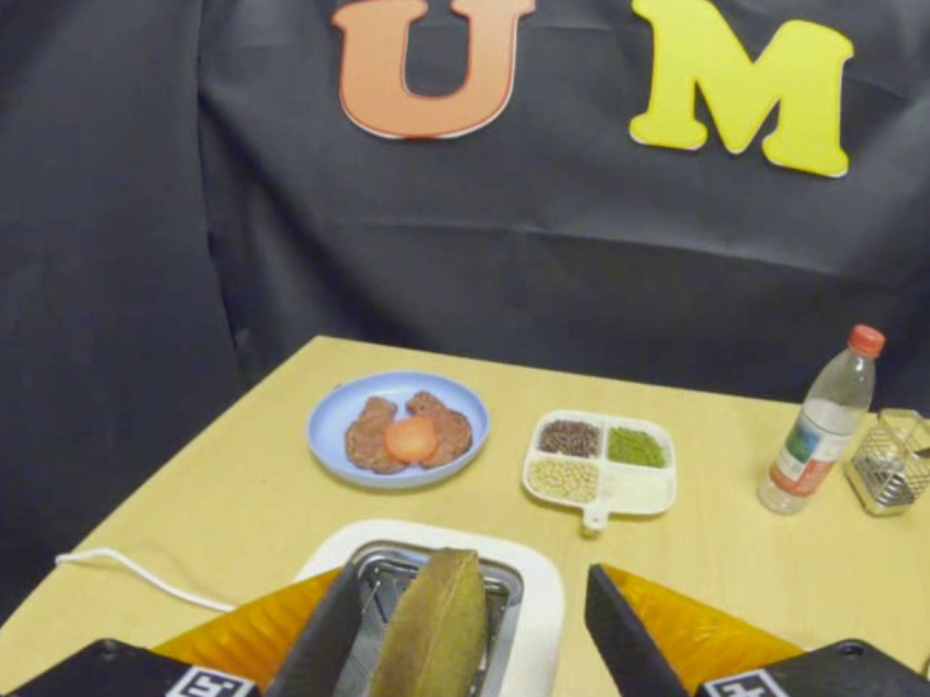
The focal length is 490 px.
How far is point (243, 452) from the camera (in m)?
0.503
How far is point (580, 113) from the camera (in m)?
0.611
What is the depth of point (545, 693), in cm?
14.6
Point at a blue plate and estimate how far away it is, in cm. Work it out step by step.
Location: (395, 384)
Edges: (307, 430), (488, 430)
Apparent span = 488 - 307 = 181 px
Real span: about 20.9 cm
Distance from the camera = focal length * real span / apparent span = 490 * 20.9 / 181 = 56.6 cm
